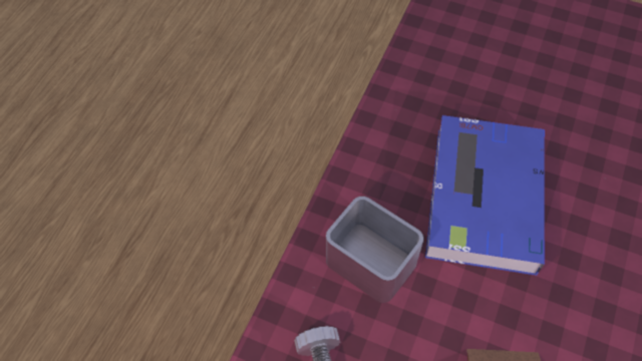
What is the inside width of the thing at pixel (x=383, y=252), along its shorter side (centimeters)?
7 cm
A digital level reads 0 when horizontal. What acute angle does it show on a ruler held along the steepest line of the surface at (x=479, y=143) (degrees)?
0°
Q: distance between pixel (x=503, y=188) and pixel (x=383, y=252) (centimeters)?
17 cm
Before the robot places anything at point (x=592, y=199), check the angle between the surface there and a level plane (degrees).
0°
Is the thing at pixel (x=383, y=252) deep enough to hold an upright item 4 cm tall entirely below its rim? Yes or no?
yes
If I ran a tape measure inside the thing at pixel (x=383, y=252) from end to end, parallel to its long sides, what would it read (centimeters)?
8 cm
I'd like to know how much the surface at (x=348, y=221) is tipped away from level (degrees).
90°
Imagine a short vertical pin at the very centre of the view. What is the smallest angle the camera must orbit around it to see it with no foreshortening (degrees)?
58°
